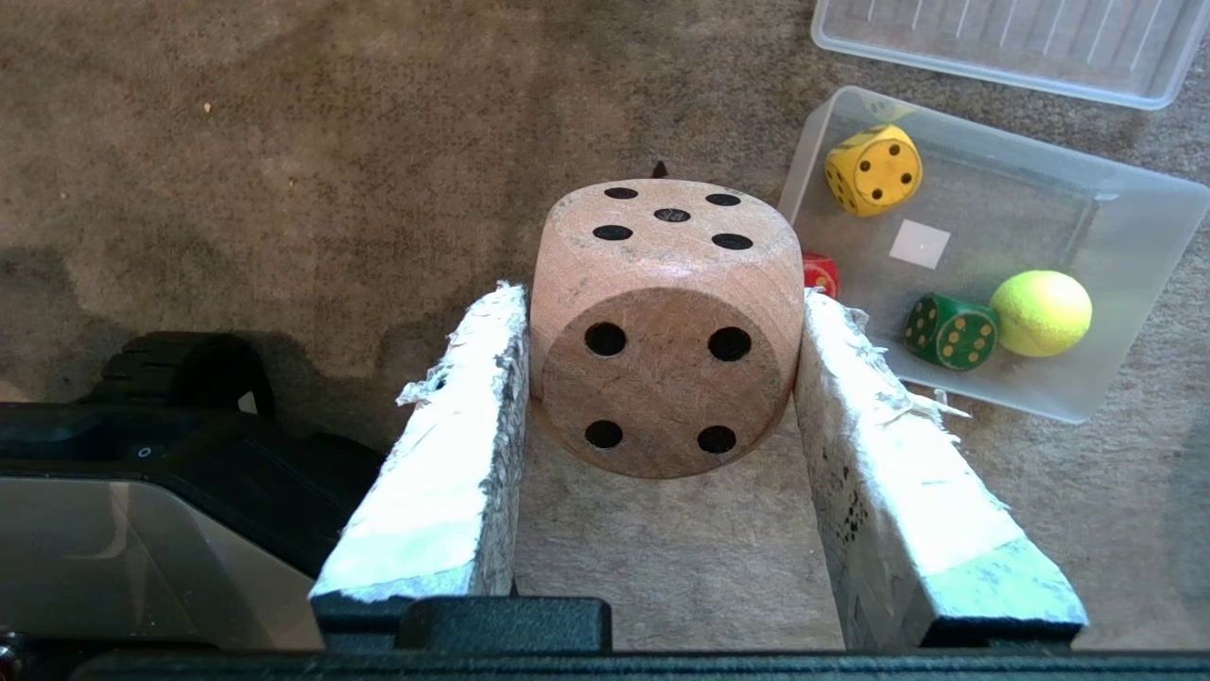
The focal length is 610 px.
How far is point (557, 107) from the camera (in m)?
0.456
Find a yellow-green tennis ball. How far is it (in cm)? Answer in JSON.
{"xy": [1041, 312], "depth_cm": 44.3}
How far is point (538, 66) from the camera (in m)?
0.449
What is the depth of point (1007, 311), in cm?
45.7
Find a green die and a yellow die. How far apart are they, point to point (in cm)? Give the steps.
Green die: at (951, 332), depth: about 45.4 cm
Yellow die: at (875, 169), depth: about 41.5 cm
Difference in the image plane: about 13.2 cm
Depth difference = 45.4 - 41.5 = 3.9 cm
Total distance = sqrt(difference in the image plane^2 + depth difference^2) = sqrt(13.2^2 + 3.9^2) = 13.8 cm
